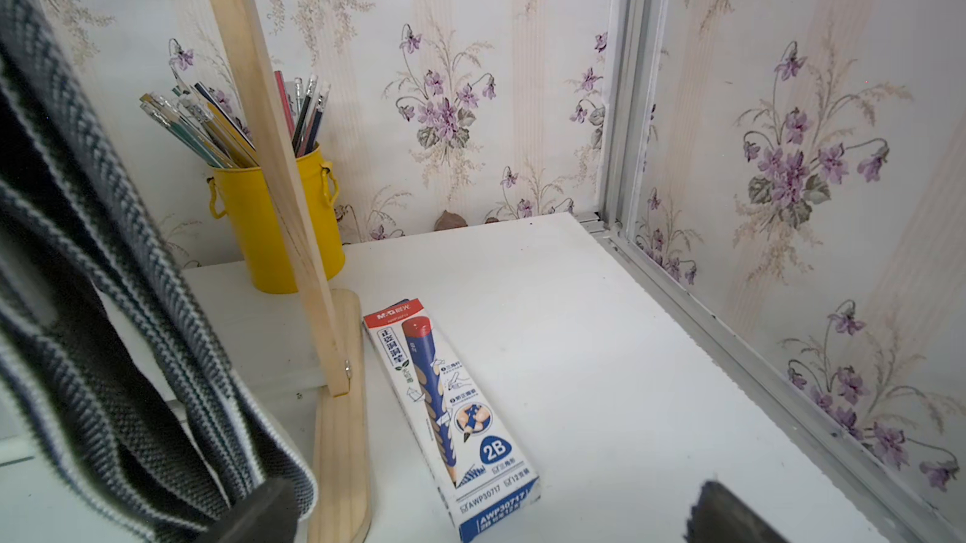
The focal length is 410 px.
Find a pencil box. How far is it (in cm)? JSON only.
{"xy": [485, 475], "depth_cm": 22.2}
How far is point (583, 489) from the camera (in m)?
0.227
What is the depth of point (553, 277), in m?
0.397
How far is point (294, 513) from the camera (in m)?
0.109
